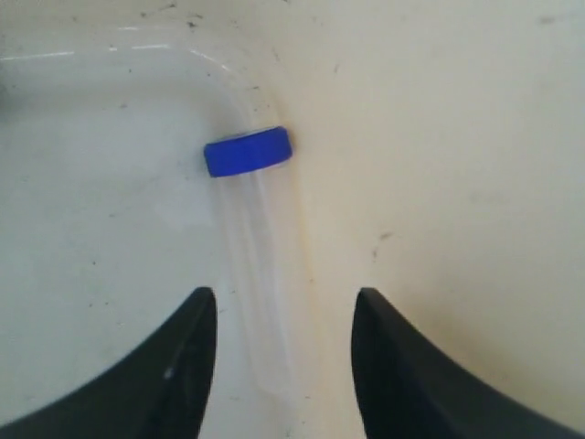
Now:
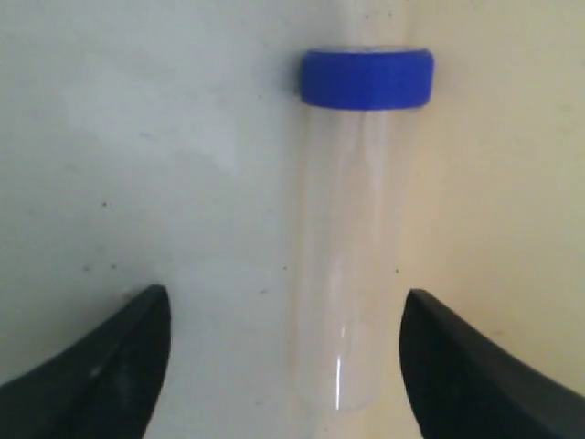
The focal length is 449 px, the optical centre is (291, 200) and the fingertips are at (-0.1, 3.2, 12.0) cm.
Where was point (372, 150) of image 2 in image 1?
[266, 195]
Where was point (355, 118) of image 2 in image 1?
[248, 177]
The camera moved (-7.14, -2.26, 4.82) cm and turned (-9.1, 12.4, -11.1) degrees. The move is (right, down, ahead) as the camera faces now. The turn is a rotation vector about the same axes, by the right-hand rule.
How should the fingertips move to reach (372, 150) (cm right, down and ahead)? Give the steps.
Match in image 1: (266, 195)
Lens distortion: small
Without the rotation = (266, 195) rotated by (9.1, -12.4, 11.1) degrees = (174, 107)
Parallax in x = 174 - 372 = -198 px
Pixels from centre = 174 - 291 = -117 px
Depth = (focal length × move right - pixels from centre × move ahead) / parallax = (449 × (-7.14) - (-117) × 4.82) / (-198) = (-3205.86 - (-563.94)) / (-198) = -2641.92 / (-198) = 13.3 cm
Right of the camera = (x - centre x) × depth / focal length = (372 - 291) × 13.3 / 449 = 2.4 cm
Down from the camera = (y - centre y) × depth / focal length = (150 - 200) × 13.3 / 449 = -1.5 cm
From the fingertips = (right, down, depth) - fingertips = (2.4, -1.5, 13.3) - (-0.1, 3.2, 12.0) = (2.5, -4.7, 1.3) cm
Would closing now pinch that exact spot? no
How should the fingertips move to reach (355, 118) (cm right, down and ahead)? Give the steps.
Match in image 1: (248, 177)
Lens distortion: small
Without the rotation = (248, 177) rotated by (9.1, -12.4, 11.1) degrees = (157, 83)
Parallax in x = 157 - 355 = -198 px
Pixels from centre = 157 - 291 = -134 px
Depth = (focal length × move right - pixels from centre × move ahead) / parallax = (449 × (-7.14) - (-134) × 4.82) / (-198) = (-3205.86 - (-645.88)) / (-198) = -2559.98 / (-198) = 12.9 cm
Right of the camera = (x - centre x) × depth / focal length = (355 - 291) × 12.9 / 449 = 1.8 cm
Down from the camera = (y - centre y) × depth / focal length = (118 - 200) × 12.9 / 449 = -2.4 cm
From the fingertips = (right, down, depth) - fingertips = (1.8, -2.4, 12.9) - (-0.1, 3.2, 12.0) = (1.9, -5.6, 0.9) cm
Would closing now pinch that exact spot? no
